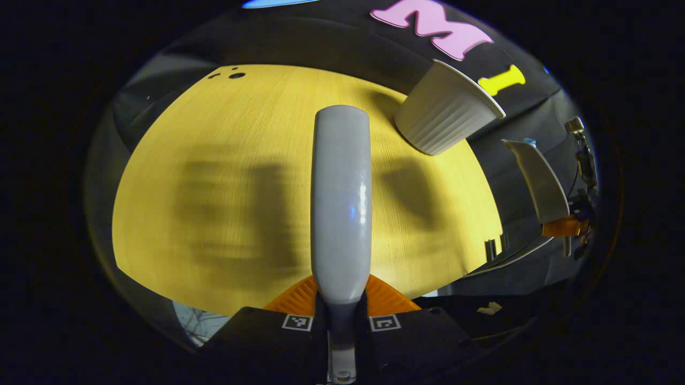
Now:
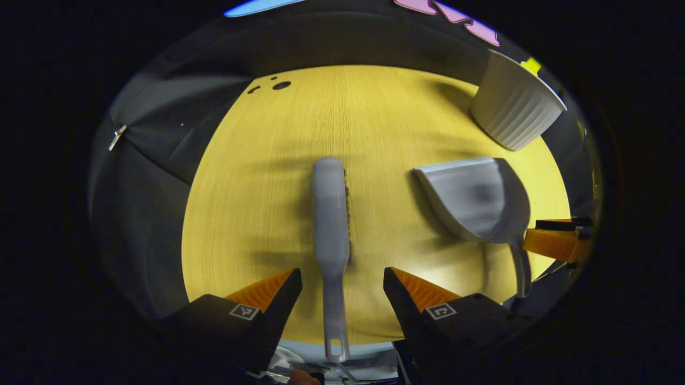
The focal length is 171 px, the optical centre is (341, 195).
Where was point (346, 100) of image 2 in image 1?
[280, 96]
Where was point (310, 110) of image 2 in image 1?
[246, 100]
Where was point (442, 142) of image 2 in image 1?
hidden
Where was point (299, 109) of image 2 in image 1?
[238, 99]
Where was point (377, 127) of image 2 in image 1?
[294, 121]
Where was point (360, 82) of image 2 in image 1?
[302, 83]
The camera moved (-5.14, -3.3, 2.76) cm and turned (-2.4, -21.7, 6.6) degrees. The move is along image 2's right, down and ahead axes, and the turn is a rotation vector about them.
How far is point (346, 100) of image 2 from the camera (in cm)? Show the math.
Same point in image 1: (280, 96)
Lens distortion: too large to triangulate
Estimated depth ~ 27.9 cm
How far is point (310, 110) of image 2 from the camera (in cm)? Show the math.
Same point in image 1: (246, 100)
Lens distortion: too large to triangulate
Estimated depth ~ 26.8 cm
